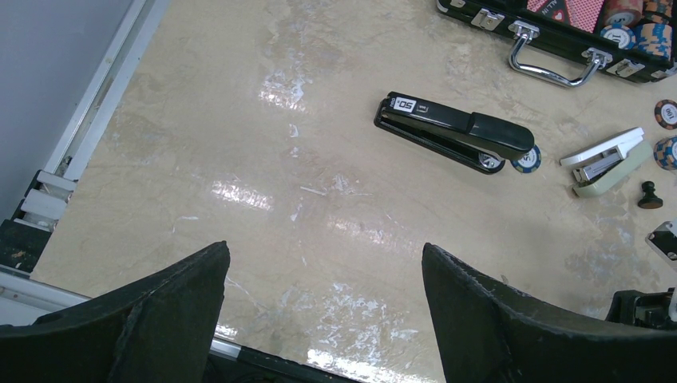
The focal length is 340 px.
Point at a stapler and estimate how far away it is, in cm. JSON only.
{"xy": [476, 139], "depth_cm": 31.9}
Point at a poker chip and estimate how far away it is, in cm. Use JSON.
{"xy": [661, 112], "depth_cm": 43.2}
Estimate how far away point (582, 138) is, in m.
0.41
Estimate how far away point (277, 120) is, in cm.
35.2
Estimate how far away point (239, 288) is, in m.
0.32
